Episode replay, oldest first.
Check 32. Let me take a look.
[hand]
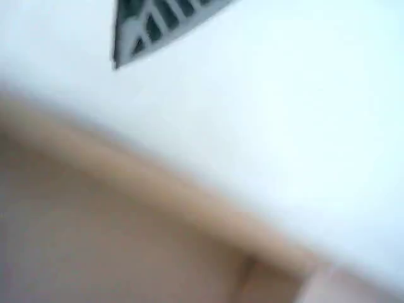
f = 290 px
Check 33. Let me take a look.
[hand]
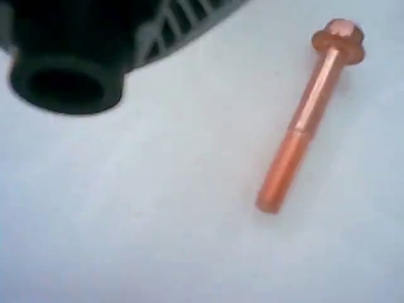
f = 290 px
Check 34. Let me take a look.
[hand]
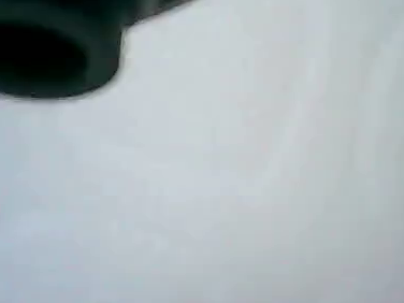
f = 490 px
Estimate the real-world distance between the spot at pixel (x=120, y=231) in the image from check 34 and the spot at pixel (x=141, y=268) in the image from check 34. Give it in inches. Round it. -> around 1 in
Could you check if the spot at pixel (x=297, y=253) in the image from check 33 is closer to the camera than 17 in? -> yes
